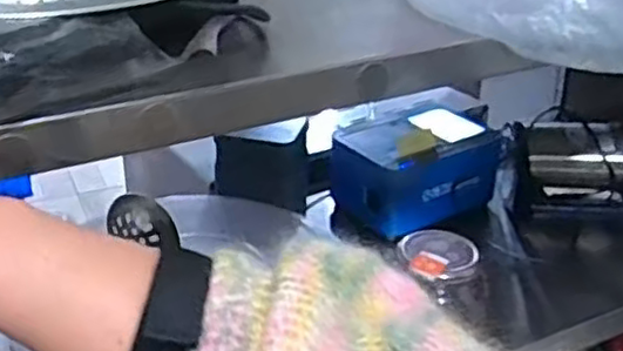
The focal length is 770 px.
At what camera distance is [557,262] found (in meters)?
0.841

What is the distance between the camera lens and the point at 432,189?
2.808ft

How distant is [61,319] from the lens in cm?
29.6

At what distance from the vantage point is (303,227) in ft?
2.373

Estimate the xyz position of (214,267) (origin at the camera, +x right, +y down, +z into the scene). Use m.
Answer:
(-0.040, 0.037, 0.316)

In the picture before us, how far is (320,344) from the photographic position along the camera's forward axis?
28.6 centimetres

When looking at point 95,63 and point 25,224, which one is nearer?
point 25,224

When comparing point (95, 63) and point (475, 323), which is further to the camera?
point (475, 323)

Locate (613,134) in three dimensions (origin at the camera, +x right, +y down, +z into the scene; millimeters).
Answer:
(328, -46, 877)

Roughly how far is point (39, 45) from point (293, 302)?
0.185 metres

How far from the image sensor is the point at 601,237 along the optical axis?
0.957 metres

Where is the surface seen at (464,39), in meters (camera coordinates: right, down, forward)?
(0.105, -0.095, 0.544)

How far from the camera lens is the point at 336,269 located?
1.031ft

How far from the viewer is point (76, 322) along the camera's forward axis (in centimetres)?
29.6

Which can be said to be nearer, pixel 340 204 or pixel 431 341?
pixel 431 341

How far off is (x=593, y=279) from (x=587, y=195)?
0.114 m

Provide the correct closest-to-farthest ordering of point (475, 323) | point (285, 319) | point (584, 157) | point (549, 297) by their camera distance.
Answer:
point (285, 319), point (475, 323), point (549, 297), point (584, 157)

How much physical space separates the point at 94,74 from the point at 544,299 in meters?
0.557

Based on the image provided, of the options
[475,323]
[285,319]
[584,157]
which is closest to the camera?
[285,319]

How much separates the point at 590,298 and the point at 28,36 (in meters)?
0.624

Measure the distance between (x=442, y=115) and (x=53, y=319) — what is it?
2.272ft

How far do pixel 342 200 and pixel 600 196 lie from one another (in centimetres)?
28.6

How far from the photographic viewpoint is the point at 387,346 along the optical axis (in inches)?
11.65
